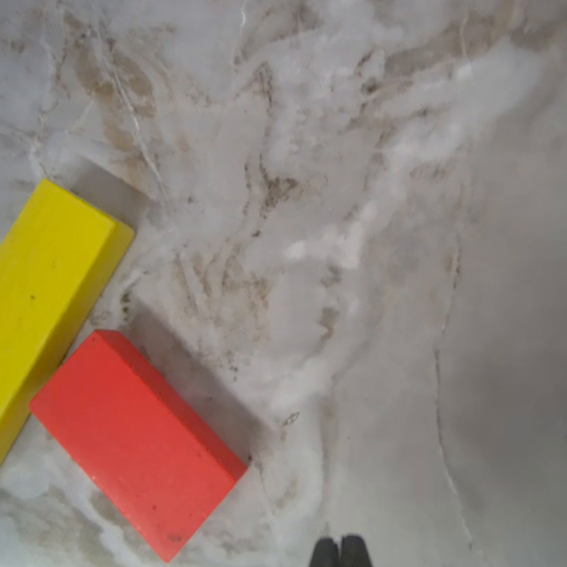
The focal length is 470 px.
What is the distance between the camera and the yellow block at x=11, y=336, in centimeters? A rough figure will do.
Close to 14 cm.
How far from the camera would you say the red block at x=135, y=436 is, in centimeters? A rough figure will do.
Roughly 14 cm.
